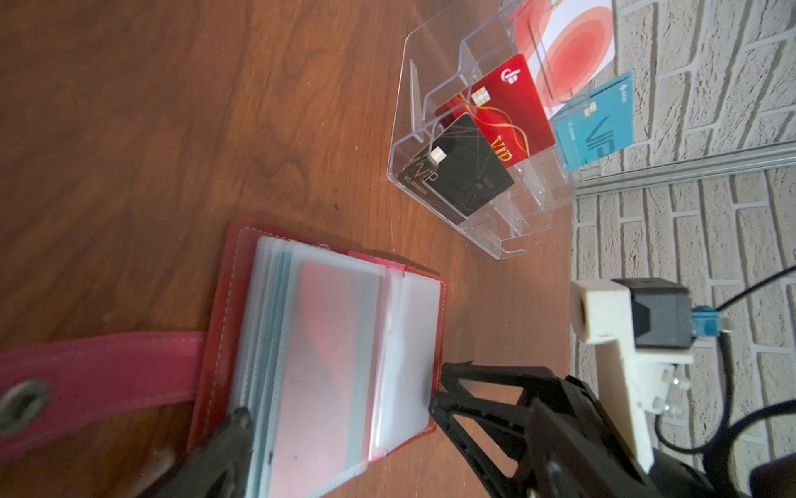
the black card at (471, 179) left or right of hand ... right
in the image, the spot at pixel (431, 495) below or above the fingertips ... below
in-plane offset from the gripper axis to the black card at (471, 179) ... right 6.0 cm / up 4.7 cm
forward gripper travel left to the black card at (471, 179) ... 13.8 cm
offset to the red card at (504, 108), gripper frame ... right 7.4 cm / up 8.9 cm / forward 13.3 cm
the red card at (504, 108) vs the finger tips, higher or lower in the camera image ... higher
